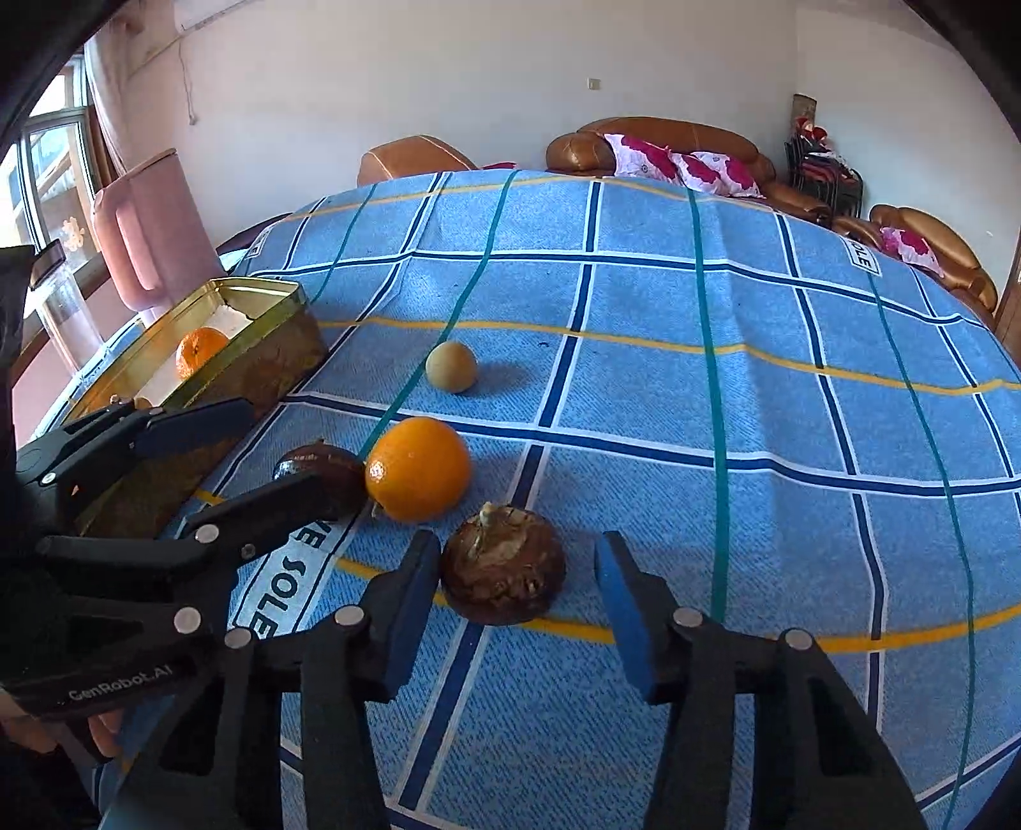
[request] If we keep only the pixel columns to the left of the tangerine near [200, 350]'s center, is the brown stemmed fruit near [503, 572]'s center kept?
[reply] no
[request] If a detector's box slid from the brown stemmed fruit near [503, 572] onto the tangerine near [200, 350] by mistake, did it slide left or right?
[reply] left
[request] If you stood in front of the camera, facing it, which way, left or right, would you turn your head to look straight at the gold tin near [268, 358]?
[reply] right
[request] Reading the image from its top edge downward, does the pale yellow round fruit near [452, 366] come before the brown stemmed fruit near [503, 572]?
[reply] yes
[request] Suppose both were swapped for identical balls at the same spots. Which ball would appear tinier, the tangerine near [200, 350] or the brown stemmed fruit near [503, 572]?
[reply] the tangerine
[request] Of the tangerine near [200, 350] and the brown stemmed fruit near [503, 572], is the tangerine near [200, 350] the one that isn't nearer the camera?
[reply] yes
